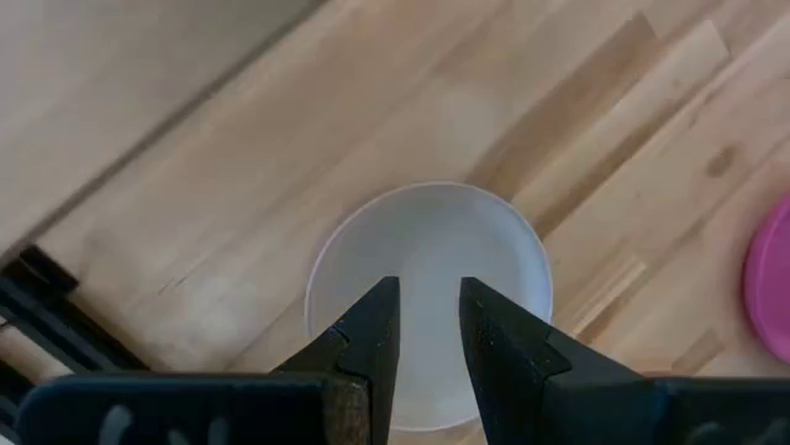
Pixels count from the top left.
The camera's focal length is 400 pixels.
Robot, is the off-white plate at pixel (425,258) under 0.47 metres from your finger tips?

Yes.

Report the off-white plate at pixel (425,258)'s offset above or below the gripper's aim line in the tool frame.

Down: 0.071 metres.

